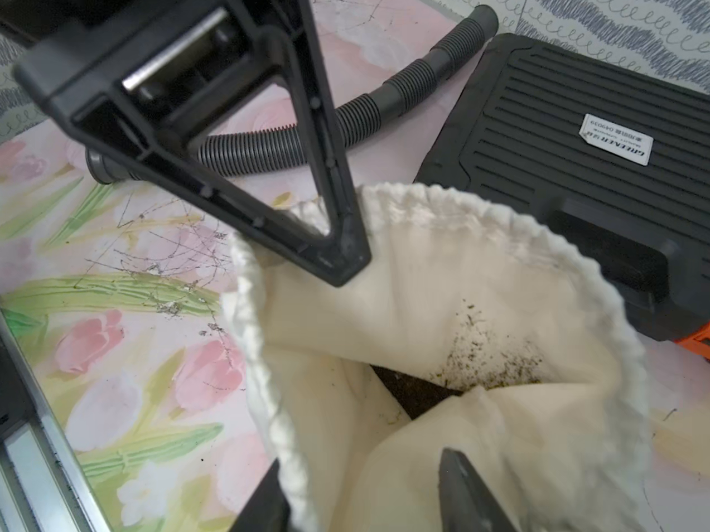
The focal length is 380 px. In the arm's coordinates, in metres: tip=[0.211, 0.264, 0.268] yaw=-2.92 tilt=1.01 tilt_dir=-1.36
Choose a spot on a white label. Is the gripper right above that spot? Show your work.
White label: at (607, 135)
Spot straight below the gripper: (362, 496)
Offset right in the picture ≈ 0.250 m
Offset up in the picture ≈ 0.304 m
Picture right, in the arm's axes = (cos(yaw), sin(yaw)) = (cos(-2.92), sin(-2.92)) = (-0.976, -0.220)
Picture up, in the arm's axes = (-sin(yaw), cos(yaw)) = (0.220, -0.976)
Move = offset right * picture right + offset up * picture up = 0.250 * (-0.976, -0.220) + 0.304 * (0.220, -0.976) = (-0.177, -0.352) m
Goal = tip + move = (0.211, 0.264) + (-0.177, -0.352) = (0.034, -0.088) m
Length of the move = sqrt((-0.177)^2 + (-0.352)^2) = 0.394 m
Lined up (within 0.02 m)? 0.394 >= 0.02, so no
